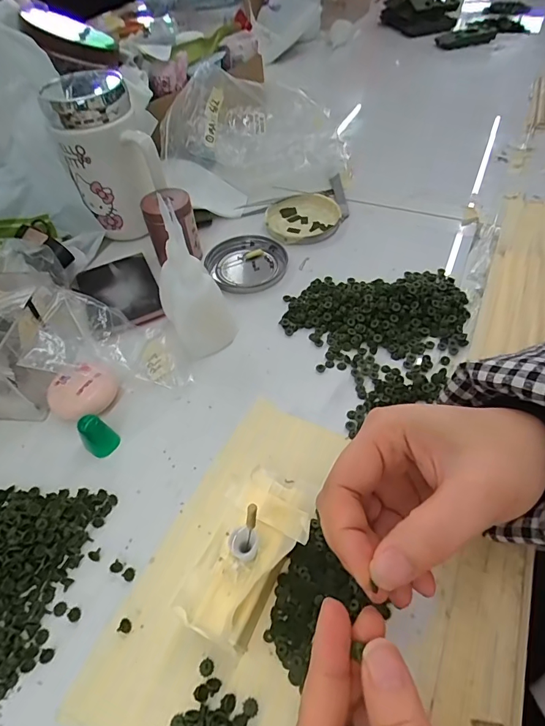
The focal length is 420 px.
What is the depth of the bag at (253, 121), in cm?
49.0
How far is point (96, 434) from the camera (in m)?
0.278
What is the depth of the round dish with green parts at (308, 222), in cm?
45.1
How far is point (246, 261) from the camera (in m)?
0.409
